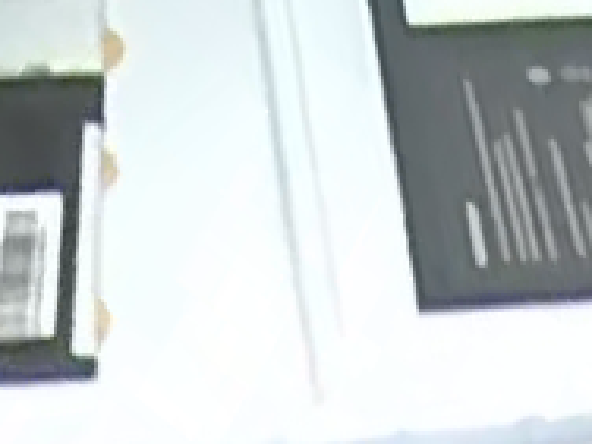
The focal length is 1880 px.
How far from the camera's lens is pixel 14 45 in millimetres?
445

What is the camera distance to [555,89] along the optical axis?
43.1 centimetres

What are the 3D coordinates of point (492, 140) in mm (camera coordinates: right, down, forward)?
(44, -18, 417)

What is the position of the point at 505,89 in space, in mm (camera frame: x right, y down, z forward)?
(48, -31, 431)

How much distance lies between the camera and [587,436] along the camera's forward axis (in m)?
0.341

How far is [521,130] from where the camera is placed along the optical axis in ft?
1.375

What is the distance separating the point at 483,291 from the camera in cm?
38.3

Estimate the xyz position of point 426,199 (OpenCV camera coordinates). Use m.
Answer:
(0.028, -0.005, 0.405)

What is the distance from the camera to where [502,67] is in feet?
1.438

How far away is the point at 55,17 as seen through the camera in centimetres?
45.4

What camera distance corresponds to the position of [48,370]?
0.371 metres

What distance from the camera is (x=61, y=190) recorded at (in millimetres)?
407
